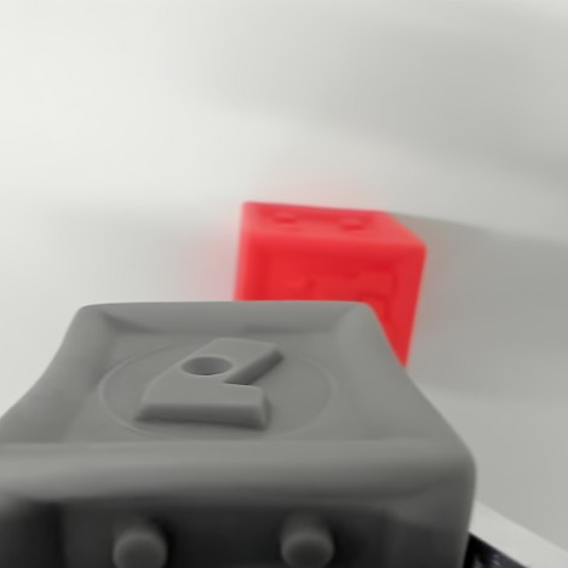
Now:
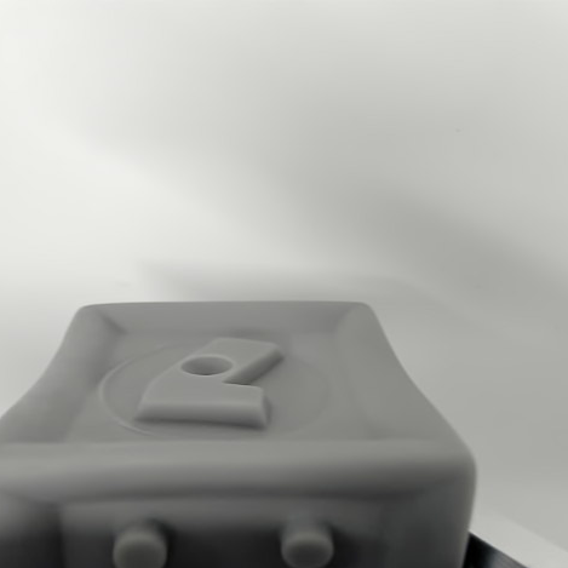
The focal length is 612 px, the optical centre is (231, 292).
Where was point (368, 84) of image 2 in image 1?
out of view
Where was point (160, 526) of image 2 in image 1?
moved
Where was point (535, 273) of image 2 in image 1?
[27, 201]
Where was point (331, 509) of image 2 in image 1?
moved
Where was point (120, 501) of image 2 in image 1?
moved
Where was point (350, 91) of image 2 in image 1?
out of view
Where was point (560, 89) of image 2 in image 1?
out of view
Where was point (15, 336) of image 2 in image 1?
out of view
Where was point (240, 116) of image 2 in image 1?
out of view
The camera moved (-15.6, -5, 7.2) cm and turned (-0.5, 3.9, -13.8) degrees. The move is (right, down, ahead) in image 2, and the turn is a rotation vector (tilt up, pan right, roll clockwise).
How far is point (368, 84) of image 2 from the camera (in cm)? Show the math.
In image 1: out of view, so can't triangulate
Depth ≈ 14.1 cm
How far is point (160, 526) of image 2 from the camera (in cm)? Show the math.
In image 1: it moved, so can't triangulate
Depth ≈ 7.1 cm
